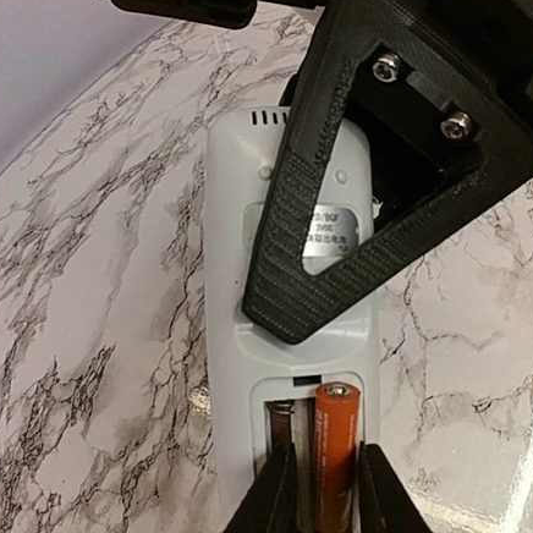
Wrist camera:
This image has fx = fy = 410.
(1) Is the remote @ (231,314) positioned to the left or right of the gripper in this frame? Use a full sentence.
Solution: Relative to the end effector, the remote @ (231,314) falls on the left.
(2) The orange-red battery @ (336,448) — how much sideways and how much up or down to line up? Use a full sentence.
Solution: The alignment correction needed for the orange-red battery @ (336,448) in the tool frame is 0.1 inches right and 0.4 inches up.
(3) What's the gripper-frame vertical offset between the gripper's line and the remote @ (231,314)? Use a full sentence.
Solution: On the wrist cam picture, the remote @ (231,314) is away from where the fingers aim, vertically, by 1.4 inches up.
